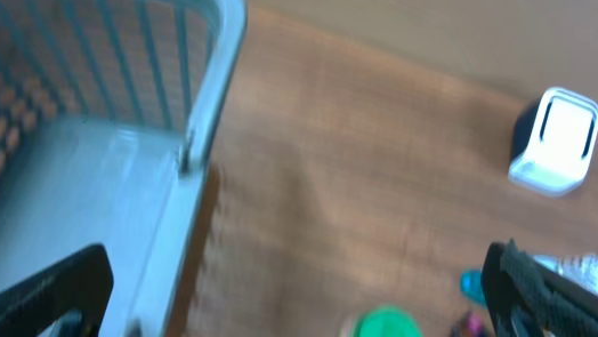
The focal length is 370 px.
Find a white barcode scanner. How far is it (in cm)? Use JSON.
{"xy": [557, 125], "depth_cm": 52.4}
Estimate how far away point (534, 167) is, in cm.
52.8
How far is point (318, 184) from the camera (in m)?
0.513
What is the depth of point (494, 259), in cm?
9.1
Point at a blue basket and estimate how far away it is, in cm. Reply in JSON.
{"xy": [90, 18], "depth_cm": 33.8}
